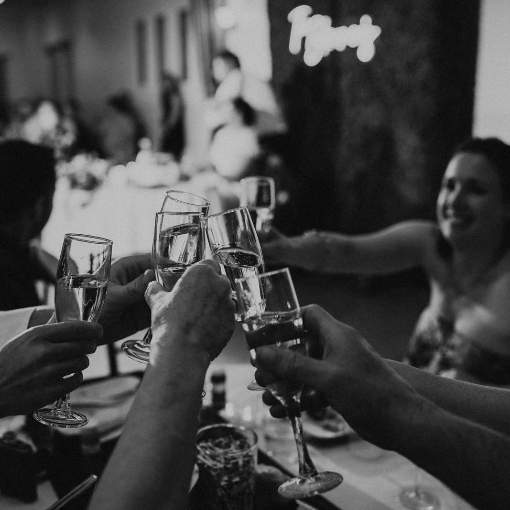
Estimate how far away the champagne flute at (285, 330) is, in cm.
86.8
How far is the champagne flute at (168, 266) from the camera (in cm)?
100.6
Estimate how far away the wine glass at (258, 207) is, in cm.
159.9
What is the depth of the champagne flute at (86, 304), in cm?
96.3
